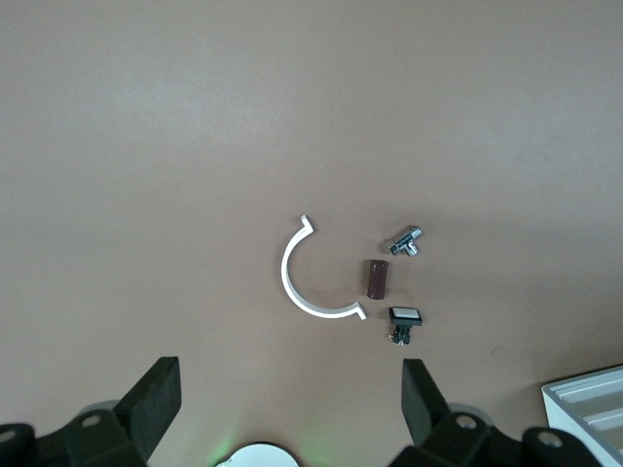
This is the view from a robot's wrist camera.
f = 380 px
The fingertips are 46.0 cm off the tabletop.
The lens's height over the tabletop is 60.7 cm.
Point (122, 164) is 0.0 cm above the tabletop.
